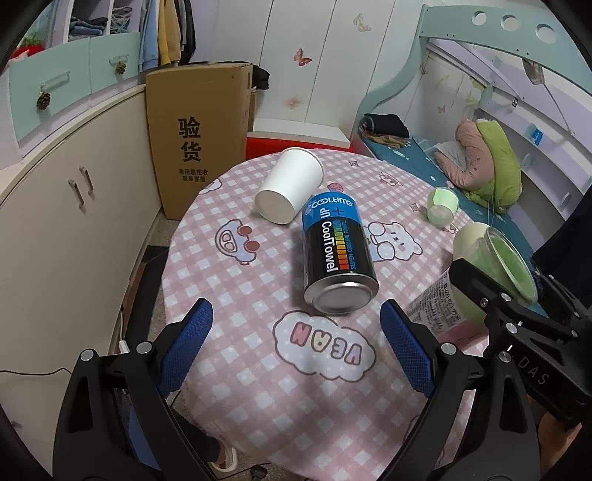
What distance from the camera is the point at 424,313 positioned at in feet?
0.44

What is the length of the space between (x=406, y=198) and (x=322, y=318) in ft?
0.99

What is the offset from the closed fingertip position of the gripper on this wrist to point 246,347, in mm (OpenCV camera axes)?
(-42, 58, 43)

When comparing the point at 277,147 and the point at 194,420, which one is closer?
the point at 194,420

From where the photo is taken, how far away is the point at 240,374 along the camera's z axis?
156 mm

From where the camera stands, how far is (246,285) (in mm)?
217

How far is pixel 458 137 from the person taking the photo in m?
1.25

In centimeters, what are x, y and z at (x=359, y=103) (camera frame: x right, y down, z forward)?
(47.5, -102.0, 144.6)

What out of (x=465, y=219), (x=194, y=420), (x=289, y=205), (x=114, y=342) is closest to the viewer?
(x=194, y=420)

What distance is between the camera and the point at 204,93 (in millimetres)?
717

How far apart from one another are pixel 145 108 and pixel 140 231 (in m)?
0.58

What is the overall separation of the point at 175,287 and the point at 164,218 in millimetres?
1214

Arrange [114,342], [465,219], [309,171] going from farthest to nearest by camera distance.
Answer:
[114,342] → [465,219] → [309,171]

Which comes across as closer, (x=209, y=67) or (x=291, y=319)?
(x=291, y=319)

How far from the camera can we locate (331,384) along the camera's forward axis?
0.16m

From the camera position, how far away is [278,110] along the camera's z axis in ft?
4.79

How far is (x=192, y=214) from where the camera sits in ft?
0.89

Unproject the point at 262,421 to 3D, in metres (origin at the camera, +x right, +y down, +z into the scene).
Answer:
(-0.026, 0.141, 0.131)

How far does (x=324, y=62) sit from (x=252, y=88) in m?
0.57

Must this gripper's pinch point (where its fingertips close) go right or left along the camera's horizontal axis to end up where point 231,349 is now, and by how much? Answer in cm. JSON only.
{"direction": "left", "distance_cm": 5.5}

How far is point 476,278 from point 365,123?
62.34 inches

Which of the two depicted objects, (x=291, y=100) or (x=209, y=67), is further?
(x=291, y=100)

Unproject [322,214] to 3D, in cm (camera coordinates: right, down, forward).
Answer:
(2.5, -2.3, 21.8)

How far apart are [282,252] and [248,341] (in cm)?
10.9

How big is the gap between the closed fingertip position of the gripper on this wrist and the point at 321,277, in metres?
0.05

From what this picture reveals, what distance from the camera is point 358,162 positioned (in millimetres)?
454

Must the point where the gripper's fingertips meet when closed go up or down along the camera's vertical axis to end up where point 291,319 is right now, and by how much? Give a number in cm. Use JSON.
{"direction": "down", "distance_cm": 4.0}
